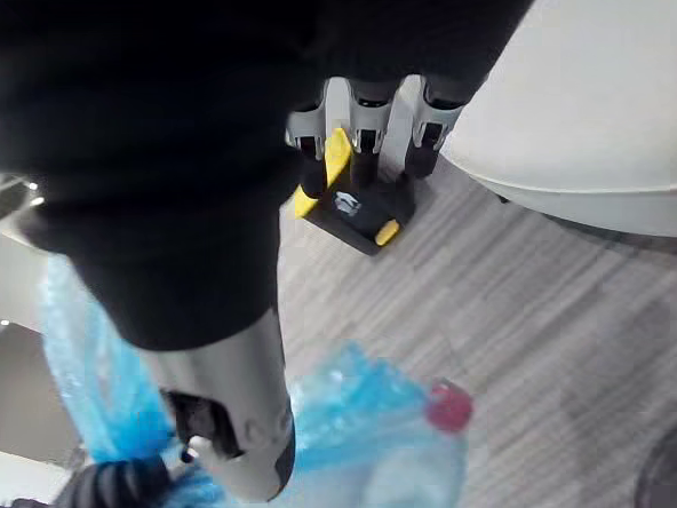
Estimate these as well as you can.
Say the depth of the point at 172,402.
about 7.6 cm

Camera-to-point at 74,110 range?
about 4.4 cm

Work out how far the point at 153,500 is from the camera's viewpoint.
about 21.0 cm

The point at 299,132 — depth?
about 13.8 cm

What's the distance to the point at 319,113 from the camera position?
about 13.4 cm

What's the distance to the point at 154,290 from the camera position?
about 6.2 cm

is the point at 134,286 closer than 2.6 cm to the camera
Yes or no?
no

